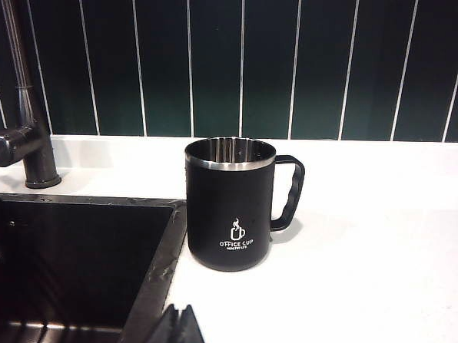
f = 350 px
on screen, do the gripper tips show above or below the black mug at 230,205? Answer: below
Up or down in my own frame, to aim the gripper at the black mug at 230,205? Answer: down
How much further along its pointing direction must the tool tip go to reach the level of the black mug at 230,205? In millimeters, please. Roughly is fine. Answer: approx. 183 mm
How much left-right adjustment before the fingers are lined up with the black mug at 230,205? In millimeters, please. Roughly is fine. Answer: 17 mm right
